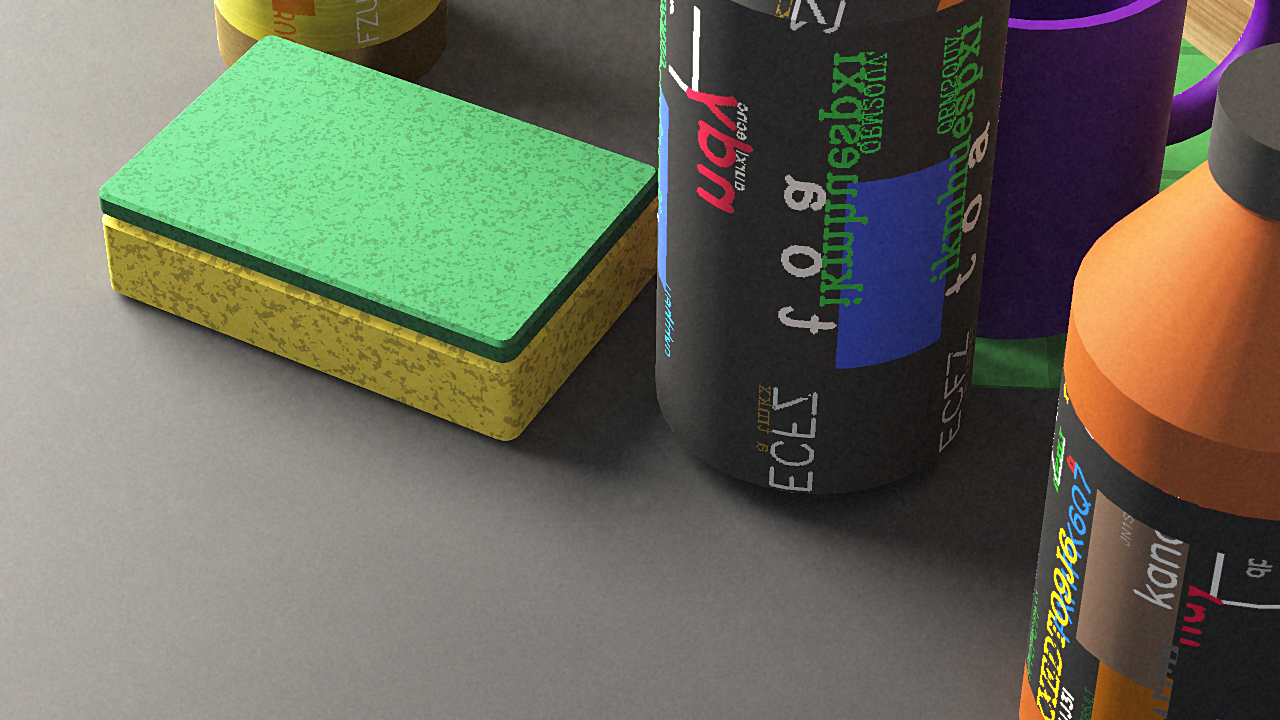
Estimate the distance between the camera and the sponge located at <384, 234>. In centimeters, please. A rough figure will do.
around 64 centimeters

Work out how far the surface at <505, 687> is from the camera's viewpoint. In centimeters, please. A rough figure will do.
around 59 centimeters

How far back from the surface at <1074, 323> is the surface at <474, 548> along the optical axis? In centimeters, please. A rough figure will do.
around 10 centimeters

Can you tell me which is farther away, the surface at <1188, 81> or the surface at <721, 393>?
the surface at <1188, 81>

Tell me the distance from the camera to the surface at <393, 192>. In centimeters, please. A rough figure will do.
around 65 centimeters

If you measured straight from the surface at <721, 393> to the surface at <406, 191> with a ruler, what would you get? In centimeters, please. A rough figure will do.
around 9 centimeters

